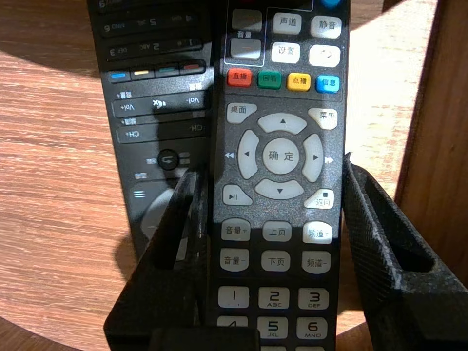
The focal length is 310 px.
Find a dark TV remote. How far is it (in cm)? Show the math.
Position in the image: (281, 66)
Edge pixels: (214, 171), (341, 176)
Size in pixels = √((341 − 214)² + (176 − 171)²) = 127 px
Actual size ≈ 3.7 cm
Depth = focal length × actual size / size in pixels = 310 × 3.7 / 127 = 9.0 cm
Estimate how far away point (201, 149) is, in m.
0.104
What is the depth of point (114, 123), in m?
0.106
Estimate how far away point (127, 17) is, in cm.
10.7
